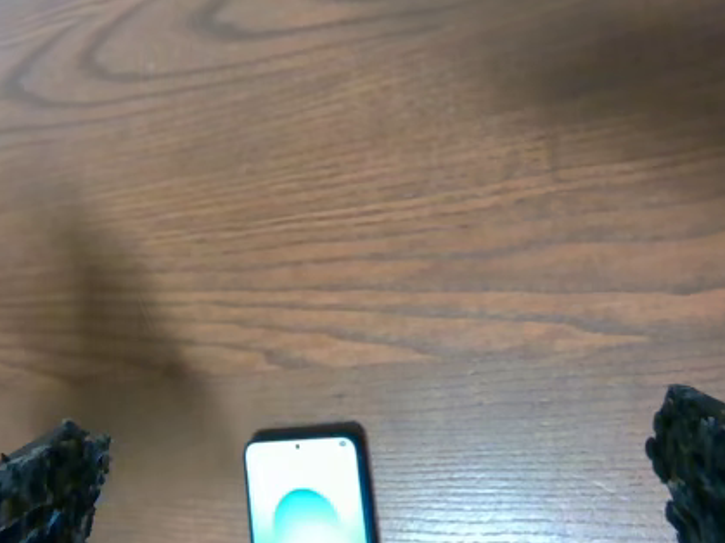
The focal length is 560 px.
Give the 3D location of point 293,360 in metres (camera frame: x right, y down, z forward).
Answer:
(-0.041, 0.053, 0.337)

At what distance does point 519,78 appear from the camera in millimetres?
304

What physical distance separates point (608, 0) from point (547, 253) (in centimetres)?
13.8

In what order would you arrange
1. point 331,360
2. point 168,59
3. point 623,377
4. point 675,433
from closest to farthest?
point 675,433, point 623,377, point 331,360, point 168,59

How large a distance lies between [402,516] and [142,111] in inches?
12.70

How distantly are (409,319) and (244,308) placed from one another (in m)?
0.11

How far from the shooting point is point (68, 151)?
1.402ft

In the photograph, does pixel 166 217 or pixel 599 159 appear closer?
pixel 599 159

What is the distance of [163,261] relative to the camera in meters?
0.38

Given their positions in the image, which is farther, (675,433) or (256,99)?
(256,99)

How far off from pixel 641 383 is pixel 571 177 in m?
0.11

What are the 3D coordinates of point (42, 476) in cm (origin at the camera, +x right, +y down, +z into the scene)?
(-4.5, 2.9, 7.8)

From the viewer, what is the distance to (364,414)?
317 mm

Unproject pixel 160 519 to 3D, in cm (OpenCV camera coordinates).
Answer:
(-12.9, 15.9, 36.0)

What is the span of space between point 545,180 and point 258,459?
0.738 feet

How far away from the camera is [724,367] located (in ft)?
0.84

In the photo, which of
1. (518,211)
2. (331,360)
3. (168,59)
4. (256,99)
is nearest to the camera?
(518,211)

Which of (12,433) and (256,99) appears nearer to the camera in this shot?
(256,99)

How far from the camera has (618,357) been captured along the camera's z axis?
27.3cm

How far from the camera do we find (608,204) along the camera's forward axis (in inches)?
11.09

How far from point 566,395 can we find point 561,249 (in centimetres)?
7.2

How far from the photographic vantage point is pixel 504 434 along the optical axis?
0.948 feet

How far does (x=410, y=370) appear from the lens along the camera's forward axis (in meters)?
0.31
